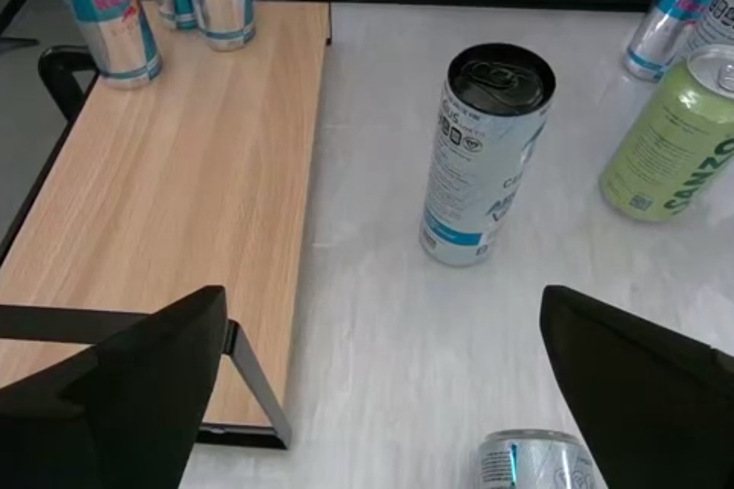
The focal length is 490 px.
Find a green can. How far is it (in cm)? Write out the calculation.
Location: (713, 105)
Endpoints: (652, 96), (725, 166)
Apparent size = sqrt((725 - 652)^2 + (166 - 96)^2) = 101 px
Physical size ≈ 6.4 cm
Distance = focal length * physical size / apparent size = 490 * 6.4 / 101 = 31.0 cm
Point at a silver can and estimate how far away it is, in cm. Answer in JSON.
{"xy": [530, 459], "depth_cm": 24.0}
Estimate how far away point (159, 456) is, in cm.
7.7
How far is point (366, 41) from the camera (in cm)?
52.1
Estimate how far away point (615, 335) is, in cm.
8.0
